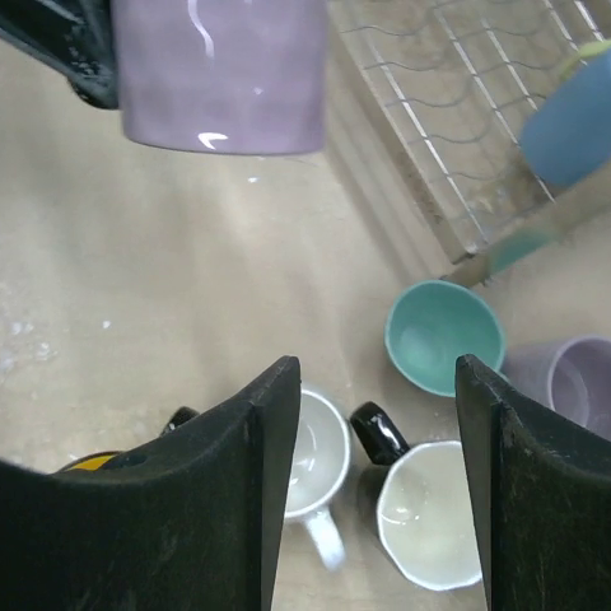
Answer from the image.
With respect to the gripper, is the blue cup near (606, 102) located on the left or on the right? right
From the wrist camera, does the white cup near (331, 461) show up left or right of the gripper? left
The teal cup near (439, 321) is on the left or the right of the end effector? right
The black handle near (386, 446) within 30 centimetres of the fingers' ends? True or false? true
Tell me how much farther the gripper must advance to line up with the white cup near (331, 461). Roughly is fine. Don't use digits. four centimetres
